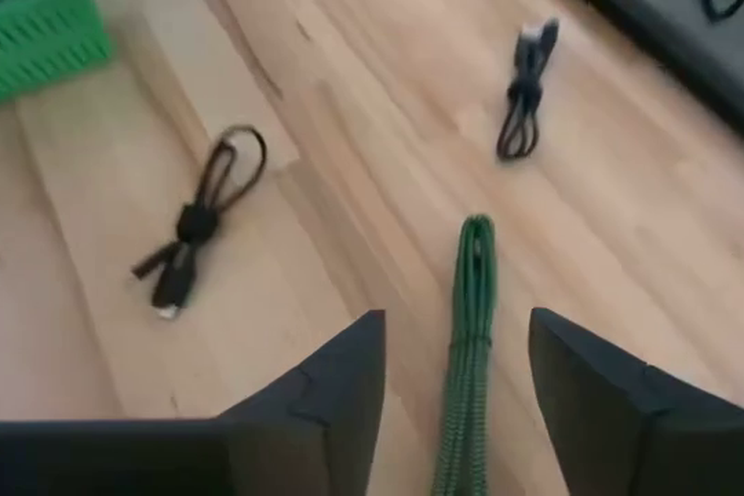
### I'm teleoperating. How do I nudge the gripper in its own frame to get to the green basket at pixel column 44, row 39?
Left by 22.8 cm, then up by 8.0 cm, then forward by 18.9 cm.

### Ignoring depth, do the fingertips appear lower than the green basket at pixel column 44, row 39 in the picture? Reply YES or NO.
YES.

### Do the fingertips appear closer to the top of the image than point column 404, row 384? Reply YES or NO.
YES.

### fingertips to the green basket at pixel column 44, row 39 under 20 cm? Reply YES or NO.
NO.

